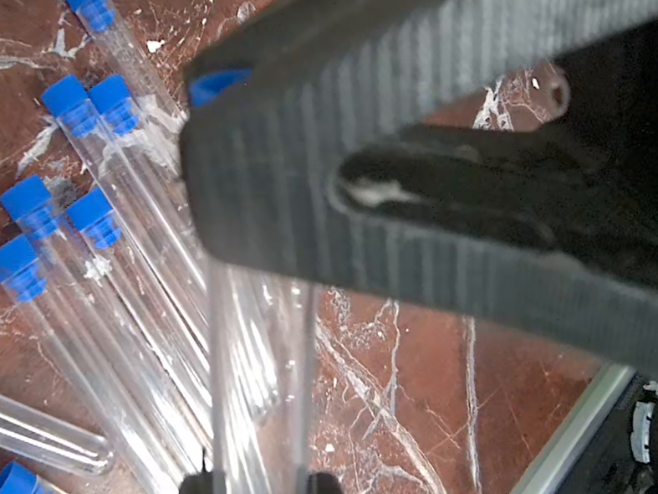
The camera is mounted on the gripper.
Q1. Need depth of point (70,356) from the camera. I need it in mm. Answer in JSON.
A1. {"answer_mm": 208}

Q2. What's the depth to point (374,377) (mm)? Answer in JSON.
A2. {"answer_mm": 298}

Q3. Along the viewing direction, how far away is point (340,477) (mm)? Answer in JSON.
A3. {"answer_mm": 282}

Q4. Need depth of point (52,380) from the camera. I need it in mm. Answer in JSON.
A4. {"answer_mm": 206}

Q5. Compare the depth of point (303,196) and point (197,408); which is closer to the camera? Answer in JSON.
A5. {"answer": "point (303,196)"}

